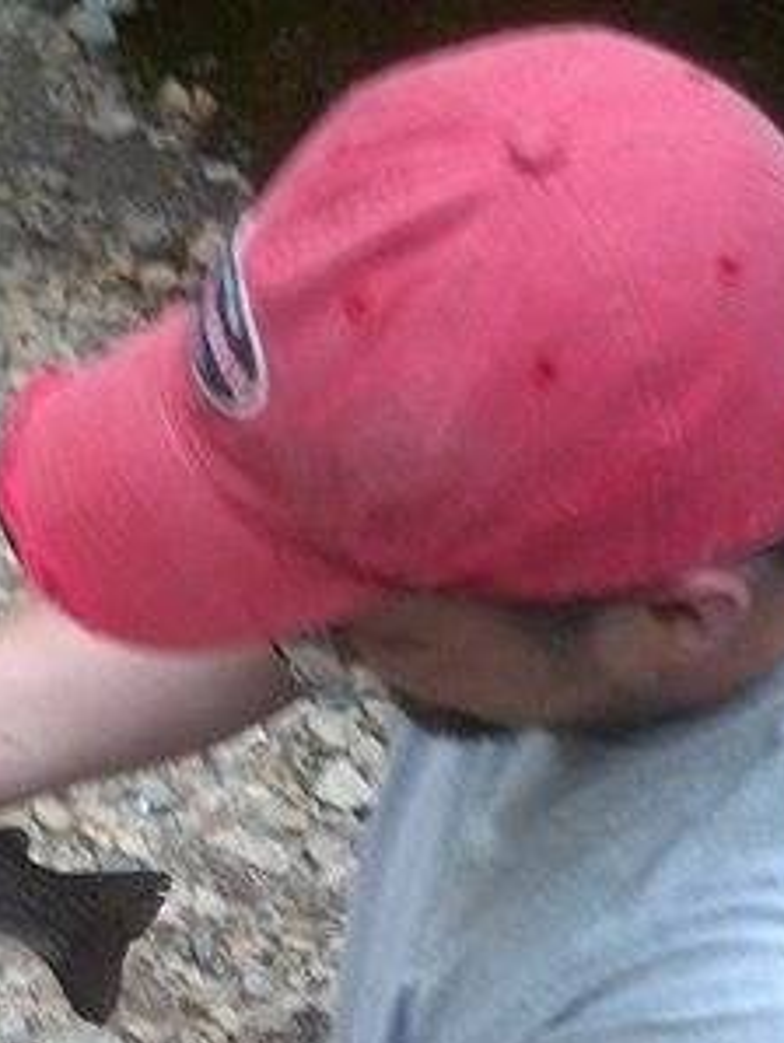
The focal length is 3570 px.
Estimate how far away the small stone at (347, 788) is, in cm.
652.0
